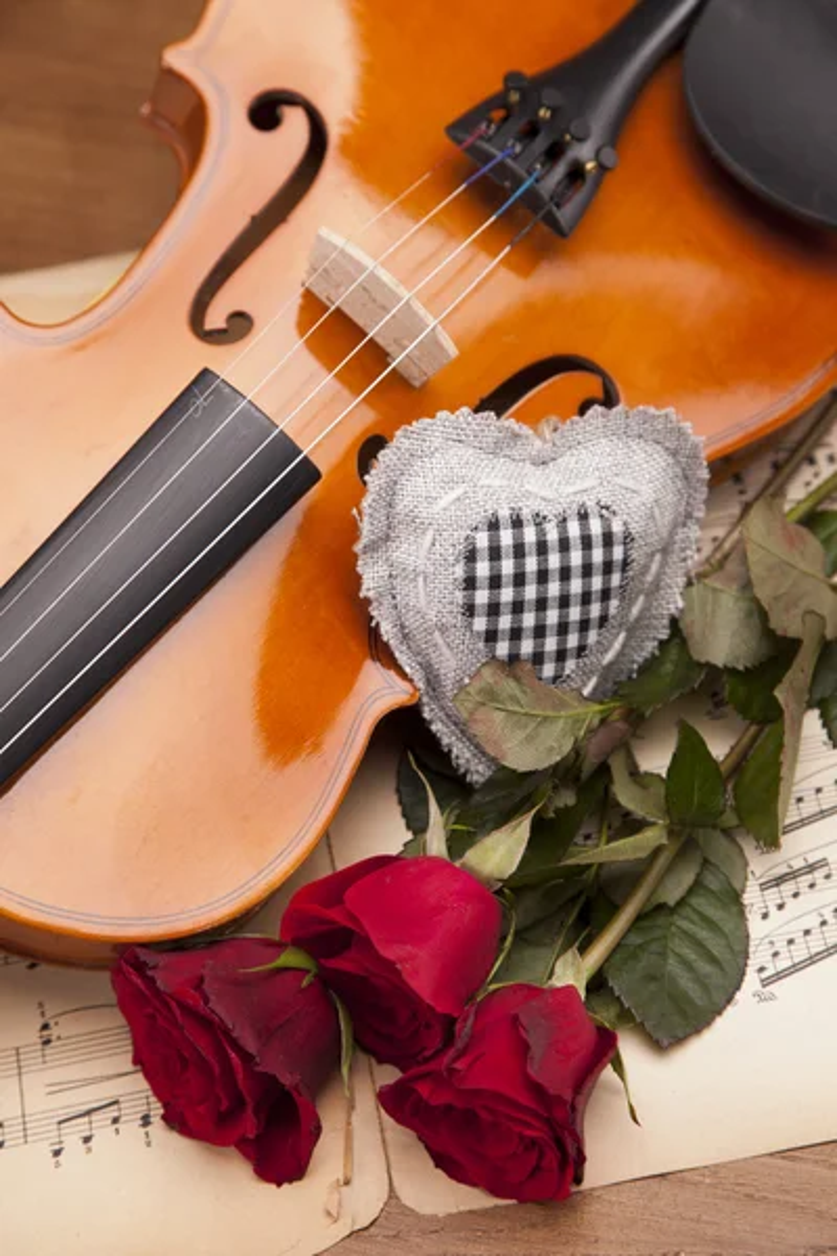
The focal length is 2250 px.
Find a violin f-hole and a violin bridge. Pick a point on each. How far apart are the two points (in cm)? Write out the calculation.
Violin f-hole: pixel (264, 216), depth ~ 61.7 cm
Violin bridge: pixel (379, 306), depth ~ 59.8 cm
Offset in the image plane ~ 4.2 cm
Depth offset = 61.7 - 59.8 = 1.9 cm
Distance = sqrt(offset in the image plane**2 + depth offset**2) = sqrt(4.2**2 + 1.9**2) = 4.6 cm
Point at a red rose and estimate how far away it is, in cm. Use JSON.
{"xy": [233, 1047], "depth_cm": 54.8}
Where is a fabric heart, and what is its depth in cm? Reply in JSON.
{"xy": [530, 549], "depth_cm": 59.3}
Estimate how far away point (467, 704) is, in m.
0.589
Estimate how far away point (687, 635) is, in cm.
61.7
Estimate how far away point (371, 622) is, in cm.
60.1
